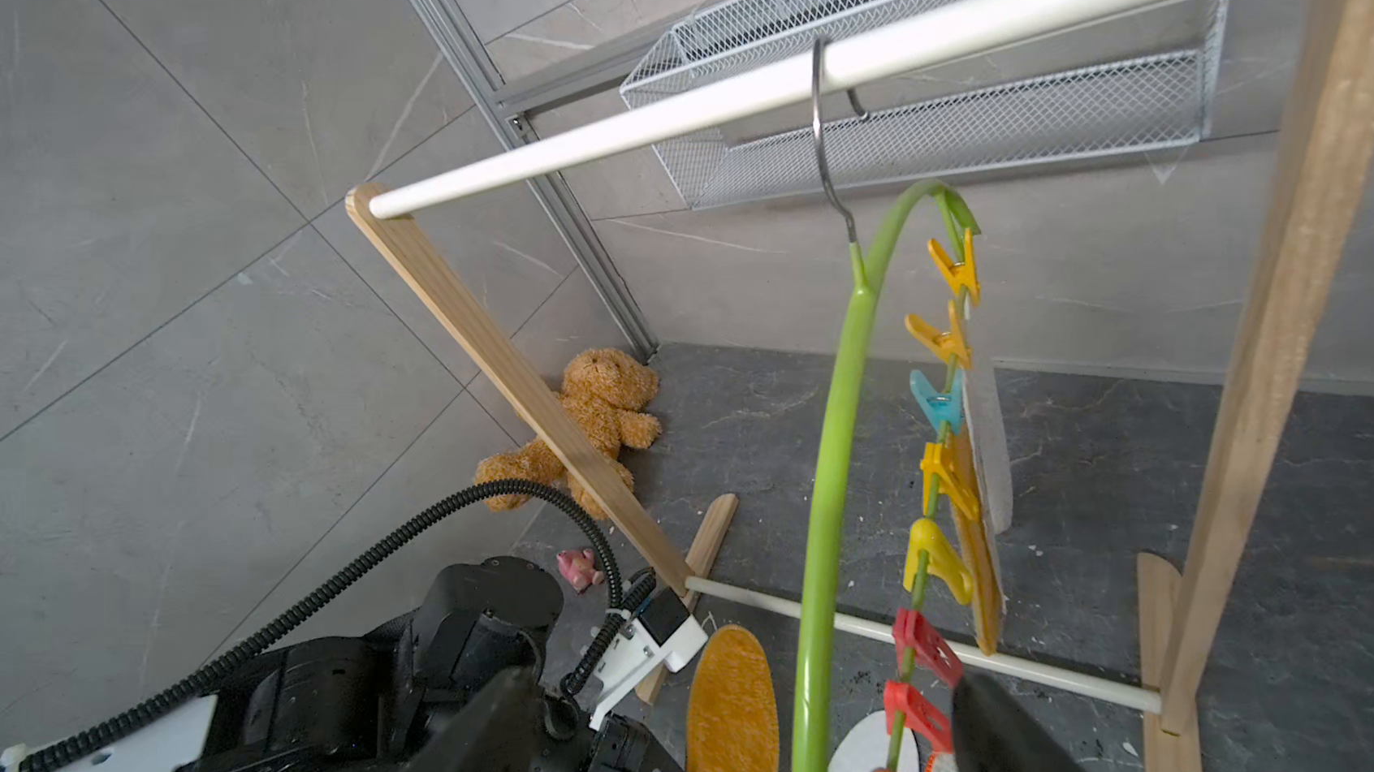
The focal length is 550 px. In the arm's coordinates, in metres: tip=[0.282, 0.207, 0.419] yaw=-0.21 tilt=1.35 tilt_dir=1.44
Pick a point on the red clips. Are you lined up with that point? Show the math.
Red clips: pixel (923, 644)
Going straight down, the gripper lands: below the image
Gap right in the image ≈ 0.022 m
Gap up in the image ≈ 0.074 m
Image right, in the arm's axes = (cos(yaw), sin(yaw)) = (cos(-0.21), sin(-0.21)) = (0.978, -0.208)
Image up, in the arm's axes = (-sin(yaw), cos(yaw)) = (0.208, 0.978)
Move = gap right · image right + gap up · image up = 0.022 · (0.978, -0.208) + 0.074 · (0.208, 0.978) = (0.037, 0.068) m
New position = tip + move = (0.282, 0.207) + (0.037, 0.068) = (0.319, 0.275) m
Length of the move = √(0.037² + 0.068²) = 0.077 m
Lined up (within 0.02 m)? 0.077 ≥ 0.02, so no
